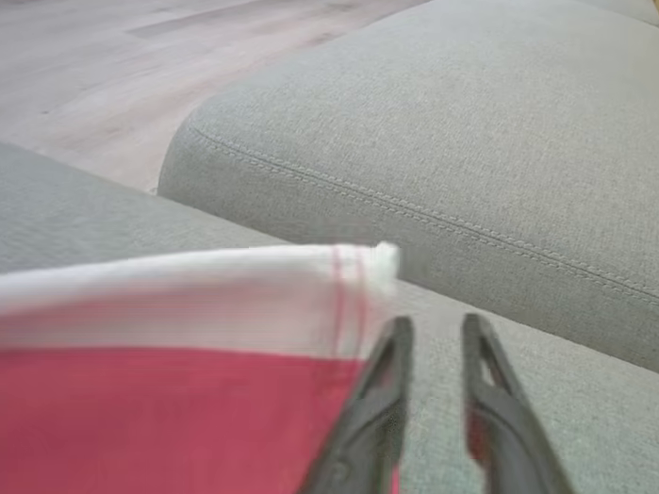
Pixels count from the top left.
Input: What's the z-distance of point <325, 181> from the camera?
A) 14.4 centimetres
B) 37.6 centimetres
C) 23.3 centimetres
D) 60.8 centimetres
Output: B) 37.6 centimetres
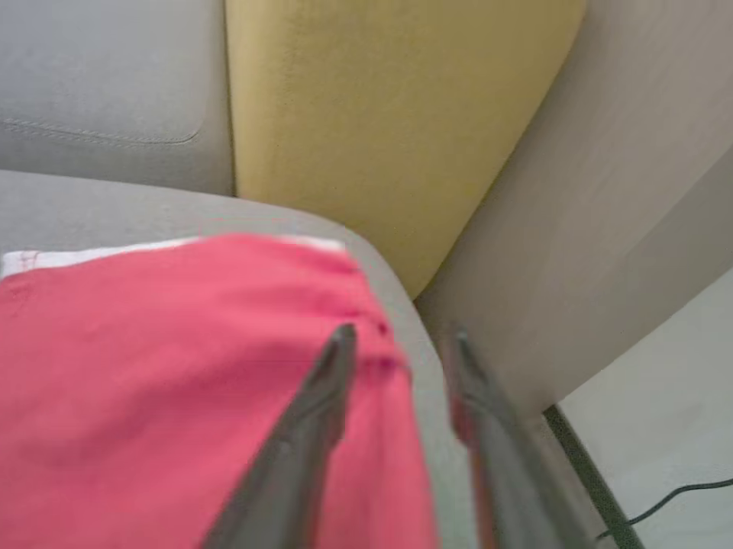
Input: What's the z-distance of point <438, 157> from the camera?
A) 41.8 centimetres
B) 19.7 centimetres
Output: A) 41.8 centimetres
